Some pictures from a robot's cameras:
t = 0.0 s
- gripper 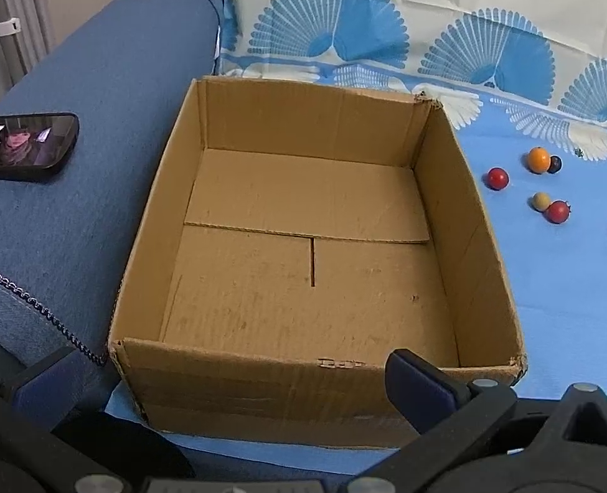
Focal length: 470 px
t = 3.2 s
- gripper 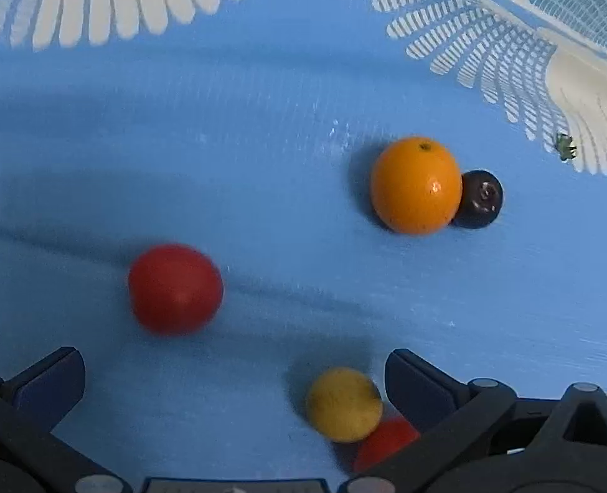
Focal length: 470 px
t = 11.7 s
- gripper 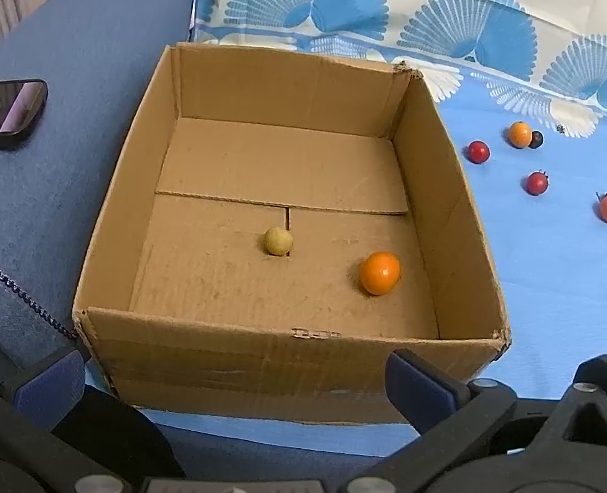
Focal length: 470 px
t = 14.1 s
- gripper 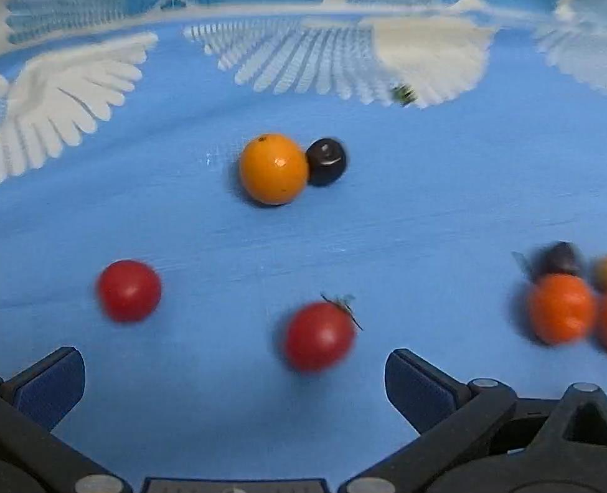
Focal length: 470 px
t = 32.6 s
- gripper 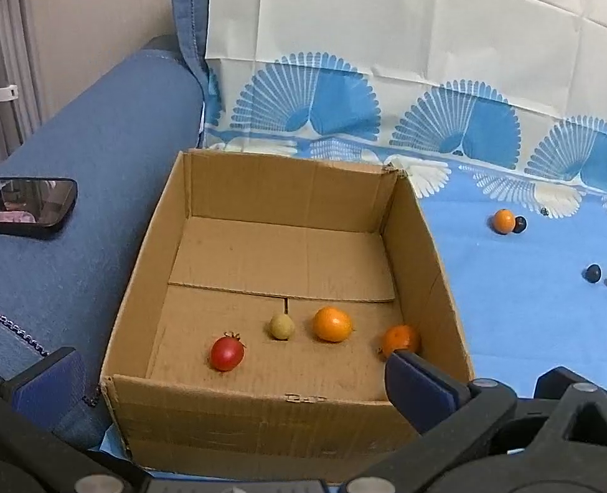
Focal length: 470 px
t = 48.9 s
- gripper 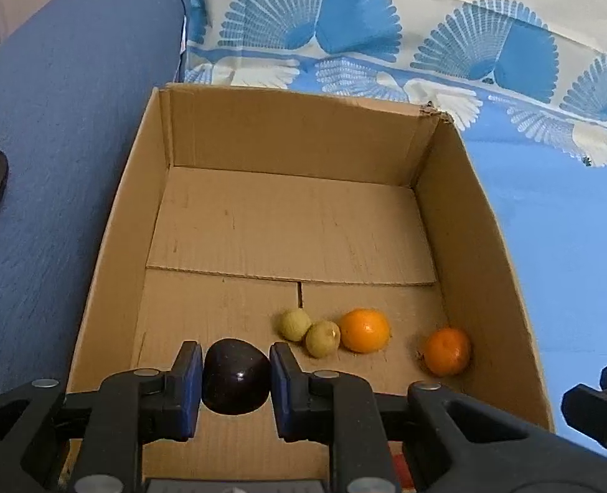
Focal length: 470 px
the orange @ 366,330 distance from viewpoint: 355 millimeters.
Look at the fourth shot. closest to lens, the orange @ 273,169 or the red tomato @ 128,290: The red tomato.
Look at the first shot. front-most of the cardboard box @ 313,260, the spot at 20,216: The spot at 20,216.
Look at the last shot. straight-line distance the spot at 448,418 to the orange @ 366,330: 273 millimeters.
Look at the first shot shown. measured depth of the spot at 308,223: 499 millimeters.
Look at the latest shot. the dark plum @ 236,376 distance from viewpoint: 132 millimeters.
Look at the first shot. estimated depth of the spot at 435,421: 108 millimeters.
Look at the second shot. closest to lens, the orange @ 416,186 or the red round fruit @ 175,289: The red round fruit.
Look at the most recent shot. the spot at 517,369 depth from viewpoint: 287 millimeters.
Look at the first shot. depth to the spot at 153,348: 271 millimeters.
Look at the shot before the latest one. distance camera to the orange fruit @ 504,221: 706 millimeters.
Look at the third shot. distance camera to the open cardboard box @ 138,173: 384 millimeters.
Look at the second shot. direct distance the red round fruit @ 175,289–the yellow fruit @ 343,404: 68 millimeters.
